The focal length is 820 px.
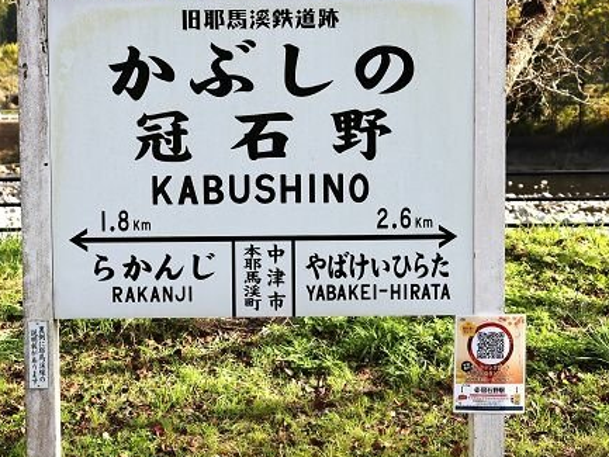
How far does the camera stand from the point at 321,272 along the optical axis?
3030 millimetres

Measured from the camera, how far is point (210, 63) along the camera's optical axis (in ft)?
9.60

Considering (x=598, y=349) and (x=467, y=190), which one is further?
(x=598, y=349)

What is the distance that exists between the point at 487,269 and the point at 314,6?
3.77 ft

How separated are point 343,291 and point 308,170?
0.46m

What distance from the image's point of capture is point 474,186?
3.04 metres

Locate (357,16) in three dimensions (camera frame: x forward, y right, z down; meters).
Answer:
(2.96, 0.19, -0.77)

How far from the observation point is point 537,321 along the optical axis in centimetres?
558

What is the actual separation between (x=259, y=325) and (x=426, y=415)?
1471 mm

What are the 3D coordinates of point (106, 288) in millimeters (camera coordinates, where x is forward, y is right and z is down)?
(2960, -726, 221)

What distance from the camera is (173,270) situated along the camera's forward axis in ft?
9.78

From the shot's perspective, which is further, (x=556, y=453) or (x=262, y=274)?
(x=556, y=453)

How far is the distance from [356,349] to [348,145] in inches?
89.3

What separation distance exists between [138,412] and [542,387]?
7.31 ft

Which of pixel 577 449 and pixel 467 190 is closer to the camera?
pixel 467 190

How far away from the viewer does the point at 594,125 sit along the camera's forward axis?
37.4 meters

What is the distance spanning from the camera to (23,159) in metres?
2.83

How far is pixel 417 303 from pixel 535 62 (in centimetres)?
449

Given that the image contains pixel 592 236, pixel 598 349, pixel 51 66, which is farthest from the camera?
pixel 592 236

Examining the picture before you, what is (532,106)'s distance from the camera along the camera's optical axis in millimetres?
7734

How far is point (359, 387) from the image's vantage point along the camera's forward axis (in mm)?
4640

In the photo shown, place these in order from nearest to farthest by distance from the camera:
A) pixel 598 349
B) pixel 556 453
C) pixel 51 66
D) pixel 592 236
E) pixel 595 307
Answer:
1. pixel 51 66
2. pixel 556 453
3. pixel 598 349
4. pixel 595 307
5. pixel 592 236

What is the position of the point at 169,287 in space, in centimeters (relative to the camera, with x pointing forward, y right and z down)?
(299, -50, 22)
